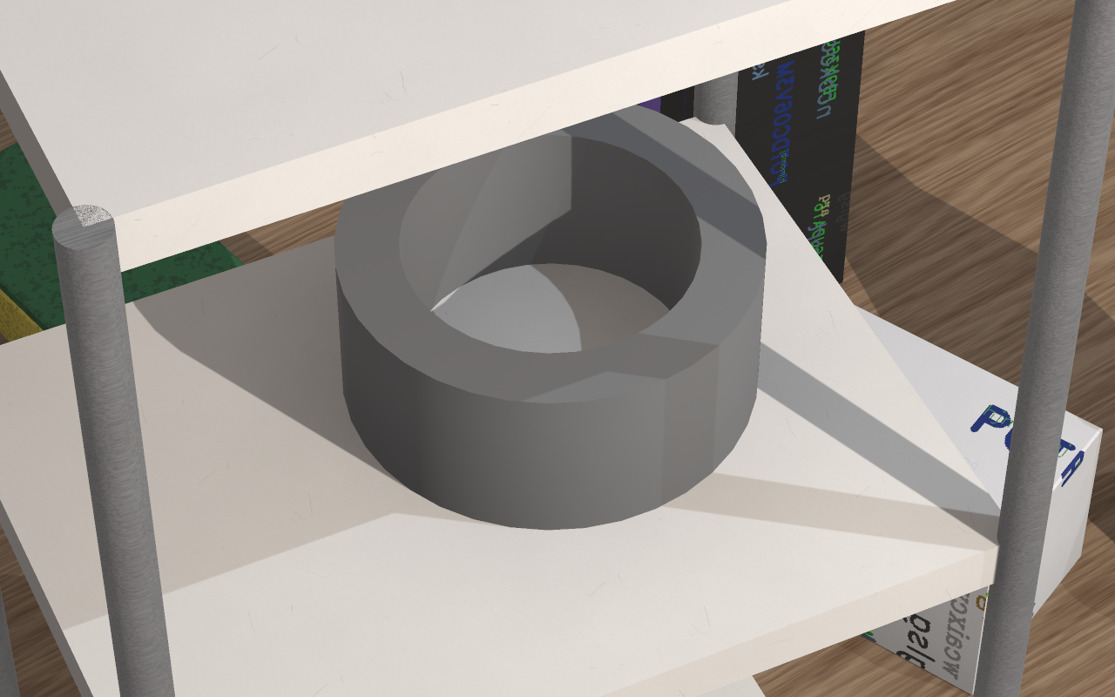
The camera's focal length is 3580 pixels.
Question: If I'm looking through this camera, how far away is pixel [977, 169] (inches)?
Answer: 51.3

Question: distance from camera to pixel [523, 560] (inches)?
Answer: 35.1

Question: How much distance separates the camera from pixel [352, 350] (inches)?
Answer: 35.3

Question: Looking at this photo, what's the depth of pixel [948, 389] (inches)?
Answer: 45.0

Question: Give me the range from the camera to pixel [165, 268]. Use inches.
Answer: 48.1

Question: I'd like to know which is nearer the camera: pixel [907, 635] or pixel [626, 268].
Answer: pixel [626, 268]

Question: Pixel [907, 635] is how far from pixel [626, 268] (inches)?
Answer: 9.5

